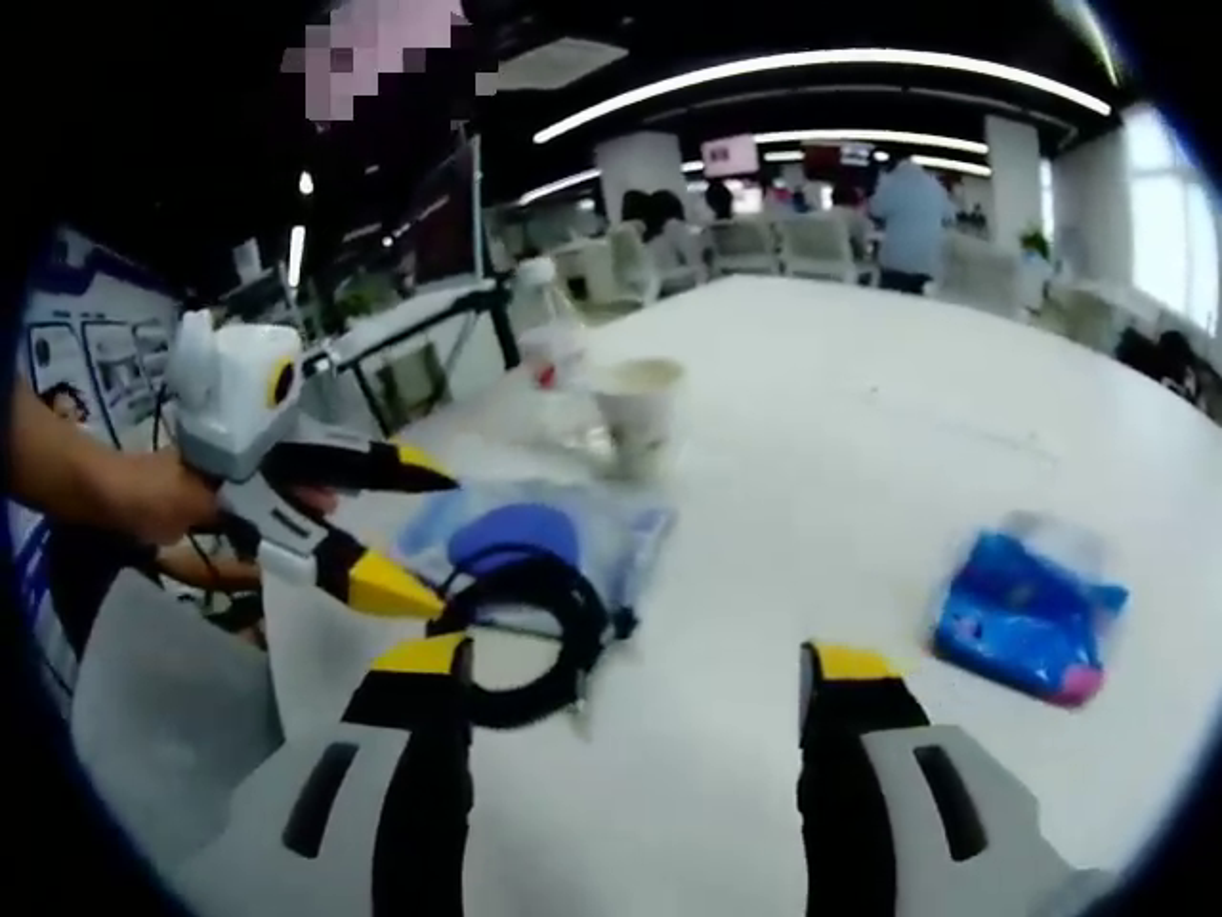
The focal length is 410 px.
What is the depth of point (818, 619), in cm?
19.3
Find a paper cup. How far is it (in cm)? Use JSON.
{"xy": [642, 396], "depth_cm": 27.2}
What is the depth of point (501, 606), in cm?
23.3
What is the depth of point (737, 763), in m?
0.140
